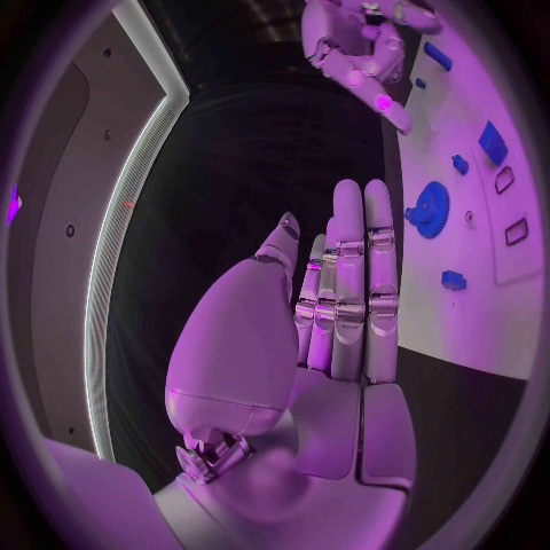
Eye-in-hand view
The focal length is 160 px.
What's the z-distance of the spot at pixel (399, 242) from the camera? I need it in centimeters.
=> ~22.1 cm
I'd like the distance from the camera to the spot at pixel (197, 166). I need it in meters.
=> ~0.727 m
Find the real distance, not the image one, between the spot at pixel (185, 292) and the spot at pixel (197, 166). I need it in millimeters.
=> ~556 mm
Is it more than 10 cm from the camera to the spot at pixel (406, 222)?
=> yes
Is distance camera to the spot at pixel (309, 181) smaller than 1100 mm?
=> yes
